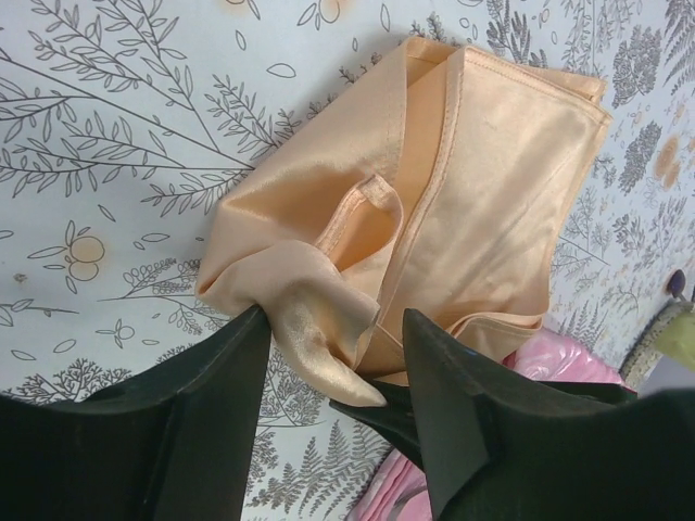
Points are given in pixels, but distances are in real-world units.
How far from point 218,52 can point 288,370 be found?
14.9cm

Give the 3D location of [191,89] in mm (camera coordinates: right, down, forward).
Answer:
(-49, -58, 141)

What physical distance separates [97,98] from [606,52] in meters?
0.29

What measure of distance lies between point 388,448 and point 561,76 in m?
0.27

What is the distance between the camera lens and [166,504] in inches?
2.67

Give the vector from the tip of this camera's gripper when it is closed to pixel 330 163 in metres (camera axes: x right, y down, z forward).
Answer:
(-0.002, -0.055, 0.008)

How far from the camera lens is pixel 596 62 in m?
0.27

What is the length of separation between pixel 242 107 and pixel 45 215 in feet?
0.24

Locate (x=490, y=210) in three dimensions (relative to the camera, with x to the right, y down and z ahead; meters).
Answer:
(0.086, -0.031, 0.242)

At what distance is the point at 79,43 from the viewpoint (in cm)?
11.9

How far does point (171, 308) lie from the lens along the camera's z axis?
0.17 m

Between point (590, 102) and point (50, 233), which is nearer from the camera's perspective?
point (50, 233)

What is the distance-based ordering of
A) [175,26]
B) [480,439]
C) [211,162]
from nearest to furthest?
[480,439], [175,26], [211,162]

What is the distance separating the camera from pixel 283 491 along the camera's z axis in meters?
0.26

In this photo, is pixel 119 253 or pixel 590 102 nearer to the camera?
pixel 119 253

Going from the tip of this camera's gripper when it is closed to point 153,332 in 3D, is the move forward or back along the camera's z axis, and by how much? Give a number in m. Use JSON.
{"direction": "forward", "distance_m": 0.019}

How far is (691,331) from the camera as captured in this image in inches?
22.93

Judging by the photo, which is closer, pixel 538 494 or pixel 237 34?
pixel 538 494

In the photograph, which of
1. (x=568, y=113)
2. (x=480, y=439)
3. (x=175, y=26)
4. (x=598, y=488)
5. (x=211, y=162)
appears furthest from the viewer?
(x=568, y=113)

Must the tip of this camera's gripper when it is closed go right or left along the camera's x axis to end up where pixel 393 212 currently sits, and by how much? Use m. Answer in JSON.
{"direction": "right", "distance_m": 0.024}

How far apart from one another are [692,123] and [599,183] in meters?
0.15

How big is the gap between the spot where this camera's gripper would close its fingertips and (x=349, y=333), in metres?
0.009

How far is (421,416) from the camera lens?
0.380 ft

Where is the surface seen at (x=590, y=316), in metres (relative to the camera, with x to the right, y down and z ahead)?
(0.268, 0.055, 0.449)

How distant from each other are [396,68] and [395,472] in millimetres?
279

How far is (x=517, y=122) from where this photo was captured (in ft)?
0.73

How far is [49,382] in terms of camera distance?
153 mm
